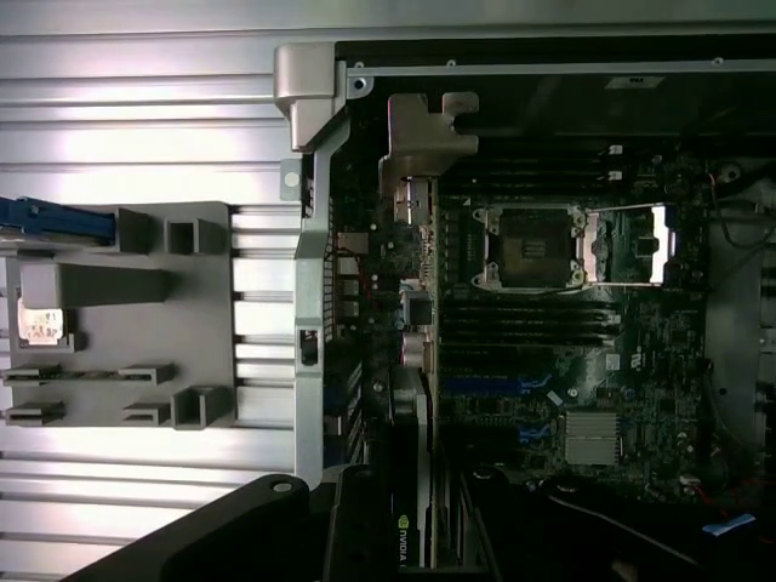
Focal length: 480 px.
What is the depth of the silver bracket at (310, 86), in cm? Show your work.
Real size ≈ 5.7 cm
Endpoints: (310, 43), (310, 150)
Size in the image = 150 - 43 = 107 px
Distance from the camera = focal length * real size / size in the image = 480 * 5.7 / 107 = 25.6 cm
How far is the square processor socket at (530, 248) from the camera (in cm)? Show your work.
Real size ≈ 7.7 cm
Endpoints: (486, 248), (579, 250)
Size in the image = sqrt((579 - 486)^2 + (250 - 248)^2) = 93 px
Distance from the camera = focal length * real size / size in the image = 480 * 7.7 / 93 = 39.7 cm
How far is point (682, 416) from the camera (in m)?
0.40
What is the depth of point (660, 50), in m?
0.25
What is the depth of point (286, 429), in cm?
44.3
